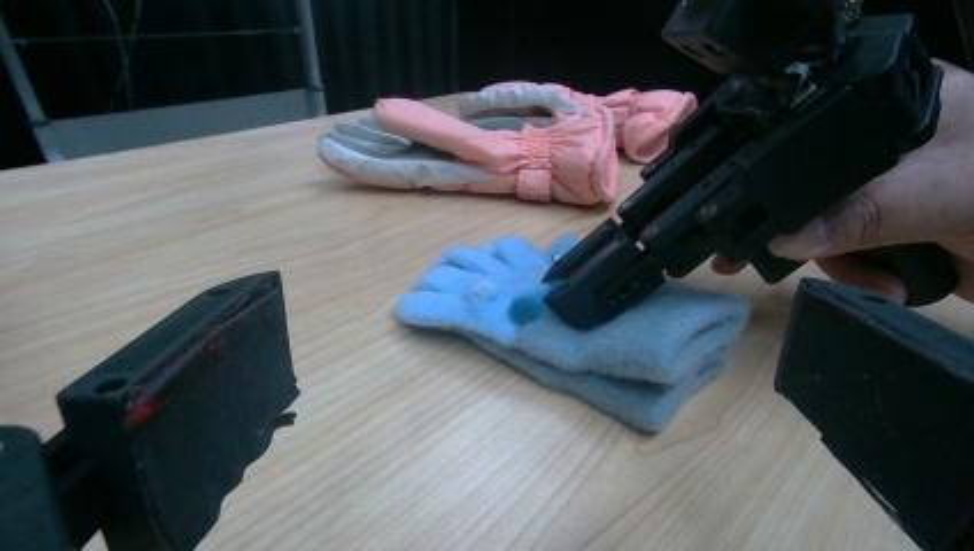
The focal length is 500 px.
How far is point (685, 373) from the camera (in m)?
0.171
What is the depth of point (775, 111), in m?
0.156
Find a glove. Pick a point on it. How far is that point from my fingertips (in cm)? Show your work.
Where the fingertips would meet: at (529, 309), depth: about 11.4 cm
Glove: at (421, 148), depth: about 34.8 cm
Ahead = object depth - fingertip depth = 34.8 - 11.4 = 23.4 cm
Right of the fingertips: about -5.5 cm
Down from the fingertips: about -9.7 cm
Straight-line distance = sqrt(ahead^2 + right^2 + down^2) = sqrt(23.4^2 + (-5.5)^2 + (-9.7)^2) = 25.9 cm
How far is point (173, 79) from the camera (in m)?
1.419
